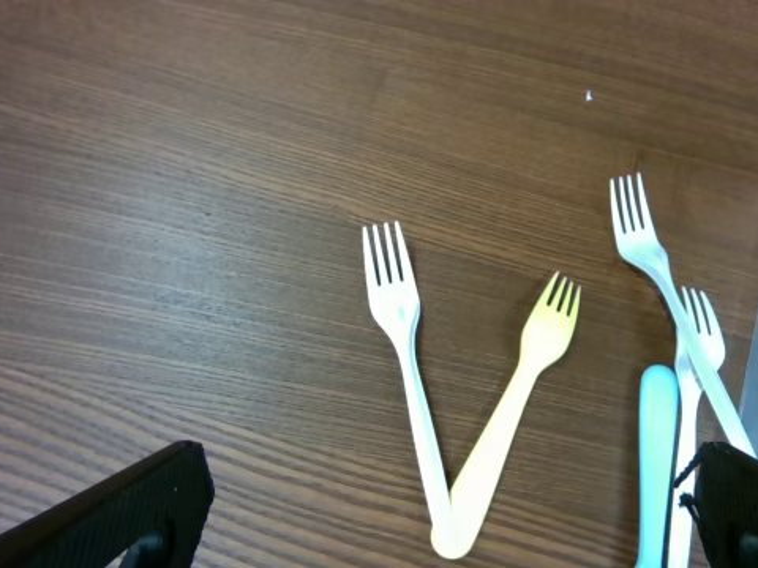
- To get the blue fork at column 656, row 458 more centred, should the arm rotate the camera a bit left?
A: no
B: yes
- A
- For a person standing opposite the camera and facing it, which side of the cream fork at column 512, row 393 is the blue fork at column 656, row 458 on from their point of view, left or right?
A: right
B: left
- B
